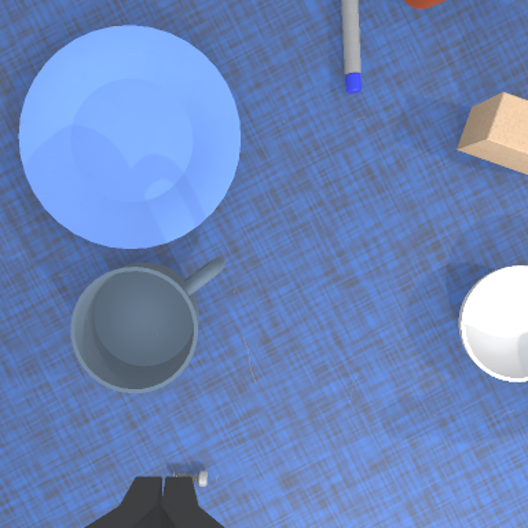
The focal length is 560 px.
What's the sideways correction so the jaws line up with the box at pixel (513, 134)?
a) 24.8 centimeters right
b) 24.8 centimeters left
a
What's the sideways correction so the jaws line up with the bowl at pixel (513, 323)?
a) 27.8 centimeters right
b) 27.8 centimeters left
a
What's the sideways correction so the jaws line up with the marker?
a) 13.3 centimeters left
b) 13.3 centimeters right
b
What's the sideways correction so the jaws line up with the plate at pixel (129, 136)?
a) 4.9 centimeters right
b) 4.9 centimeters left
b
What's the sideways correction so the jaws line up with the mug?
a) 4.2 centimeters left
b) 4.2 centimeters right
a
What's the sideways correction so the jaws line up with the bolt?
0.7 centimeters right
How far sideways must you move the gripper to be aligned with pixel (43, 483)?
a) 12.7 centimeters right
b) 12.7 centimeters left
b
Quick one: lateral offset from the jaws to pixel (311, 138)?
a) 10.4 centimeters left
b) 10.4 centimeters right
b
